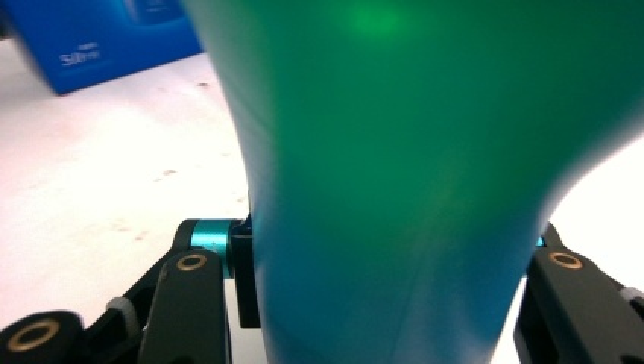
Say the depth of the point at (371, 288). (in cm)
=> 6.2 cm
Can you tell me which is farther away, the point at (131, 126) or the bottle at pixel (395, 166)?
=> the point at (131, 126)
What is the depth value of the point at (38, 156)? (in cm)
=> 26.4 cm
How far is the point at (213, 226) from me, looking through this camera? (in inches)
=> 3.4 in
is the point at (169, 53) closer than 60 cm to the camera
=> yep
